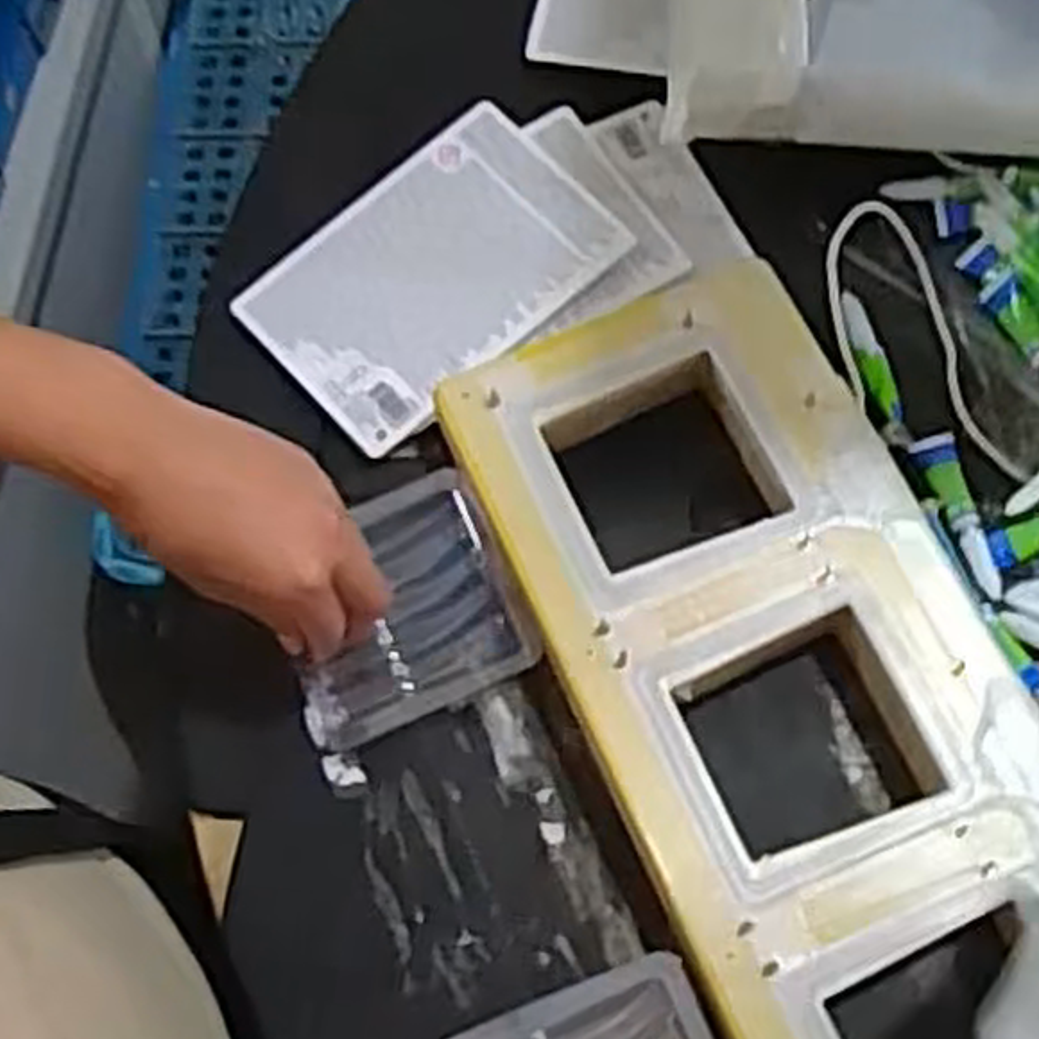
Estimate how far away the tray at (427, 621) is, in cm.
60.0
